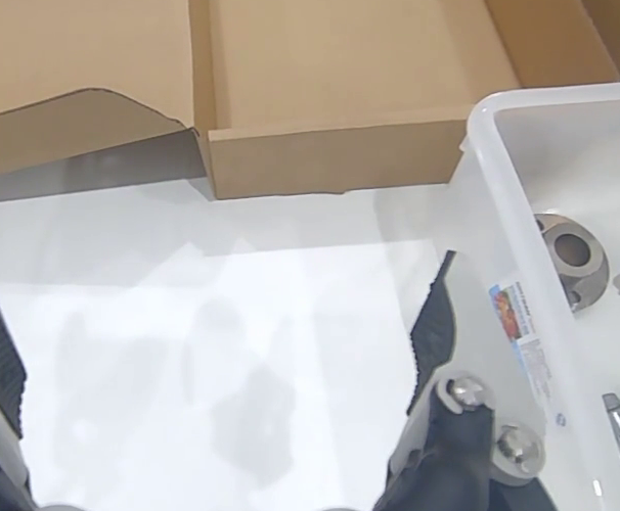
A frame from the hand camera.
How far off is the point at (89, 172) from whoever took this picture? About 28.1cm.
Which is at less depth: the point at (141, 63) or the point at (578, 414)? The point at (578, 414).
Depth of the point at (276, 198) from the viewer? About 29.3cm.
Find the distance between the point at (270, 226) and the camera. About 28.6cm.
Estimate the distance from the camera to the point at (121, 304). About 25.8cm.
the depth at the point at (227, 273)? About 27.3cm.
